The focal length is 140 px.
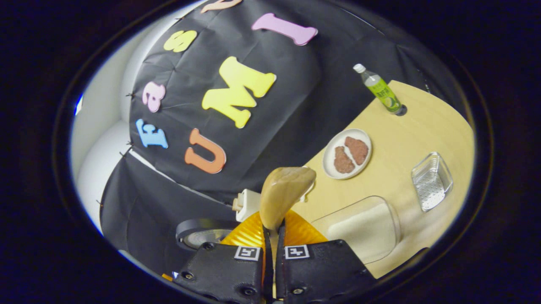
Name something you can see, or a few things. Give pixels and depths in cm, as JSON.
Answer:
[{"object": "wooden spoon", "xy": [283, 194], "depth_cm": 8.8}]

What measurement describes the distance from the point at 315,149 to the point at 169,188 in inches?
45.16

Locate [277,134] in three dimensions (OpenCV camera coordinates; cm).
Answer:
(3.6, -12.6, 71.2)

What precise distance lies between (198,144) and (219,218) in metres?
0.678

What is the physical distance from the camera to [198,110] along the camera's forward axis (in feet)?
2.197

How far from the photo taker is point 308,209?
0.482 metres

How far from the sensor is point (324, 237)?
77mm

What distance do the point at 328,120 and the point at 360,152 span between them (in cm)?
31.9

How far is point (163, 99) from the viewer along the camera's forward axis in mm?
592

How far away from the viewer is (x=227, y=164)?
0.858m

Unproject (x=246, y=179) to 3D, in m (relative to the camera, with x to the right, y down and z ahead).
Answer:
(-0.169, 0.191, 0.913)

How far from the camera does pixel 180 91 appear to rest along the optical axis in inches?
23.02

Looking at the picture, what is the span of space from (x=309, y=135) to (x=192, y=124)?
693 mm

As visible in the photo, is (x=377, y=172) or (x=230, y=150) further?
(x=230, y=150)

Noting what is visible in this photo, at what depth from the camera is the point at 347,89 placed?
20.31 inches

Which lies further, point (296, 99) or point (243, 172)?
point (243, 172)

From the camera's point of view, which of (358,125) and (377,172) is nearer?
(377,172)

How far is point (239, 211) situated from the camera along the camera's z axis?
0.624 metres
